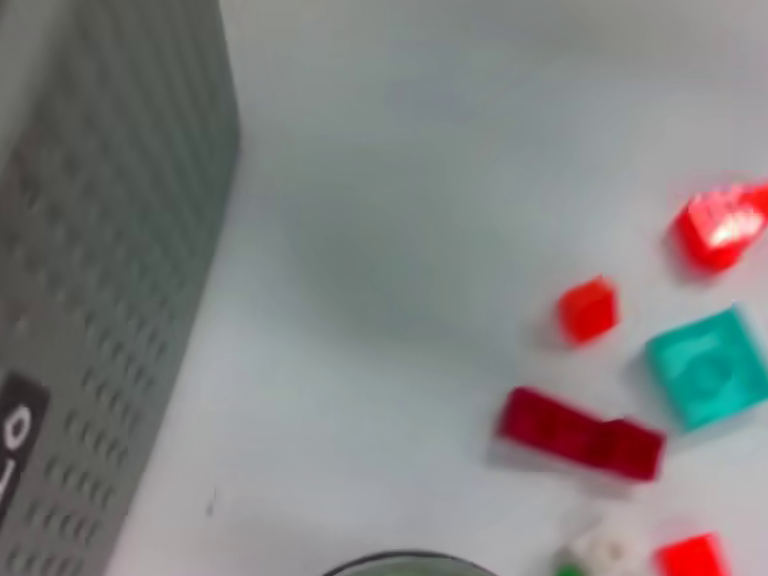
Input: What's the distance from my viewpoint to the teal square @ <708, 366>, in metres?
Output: Around 0.268 metres.
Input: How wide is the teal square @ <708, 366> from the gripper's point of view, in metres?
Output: Around 0.033 metres.
